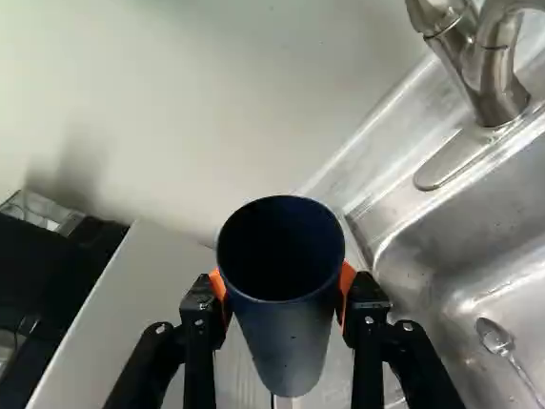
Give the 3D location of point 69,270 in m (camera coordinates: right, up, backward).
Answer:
(-0.282, -0.092, -0.317)

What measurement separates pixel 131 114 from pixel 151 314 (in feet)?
1.026

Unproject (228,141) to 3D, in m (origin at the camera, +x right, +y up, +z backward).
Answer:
(-0.078, 0.110, -0.415)

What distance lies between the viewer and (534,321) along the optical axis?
29.9cm

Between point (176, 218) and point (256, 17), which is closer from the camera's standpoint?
point (256, 17)

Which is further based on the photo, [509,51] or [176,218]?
[176,218]

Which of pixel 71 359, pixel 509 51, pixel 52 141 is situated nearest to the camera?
pixel 509 51

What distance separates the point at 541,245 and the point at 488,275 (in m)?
0.086

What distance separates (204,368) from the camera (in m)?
0.096

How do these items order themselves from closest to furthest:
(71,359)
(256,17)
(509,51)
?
(509,51) → (71,359) → (256,17)

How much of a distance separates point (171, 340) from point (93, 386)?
233 millimetres

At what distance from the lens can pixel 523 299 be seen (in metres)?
0.320

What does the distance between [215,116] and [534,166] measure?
0.452m

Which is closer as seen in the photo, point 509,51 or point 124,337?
point 509,51

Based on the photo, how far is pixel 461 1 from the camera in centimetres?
21.1

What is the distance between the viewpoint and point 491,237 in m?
0.331

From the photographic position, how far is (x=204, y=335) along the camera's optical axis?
112 mm

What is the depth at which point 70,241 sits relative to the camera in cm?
34.5

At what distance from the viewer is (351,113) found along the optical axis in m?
0.390

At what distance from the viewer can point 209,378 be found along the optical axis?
3.60 inches

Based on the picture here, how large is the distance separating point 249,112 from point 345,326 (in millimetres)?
350

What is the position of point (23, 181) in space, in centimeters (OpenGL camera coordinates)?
(-48.0, 4.3, -45.0)

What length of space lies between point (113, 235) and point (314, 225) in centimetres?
38.1
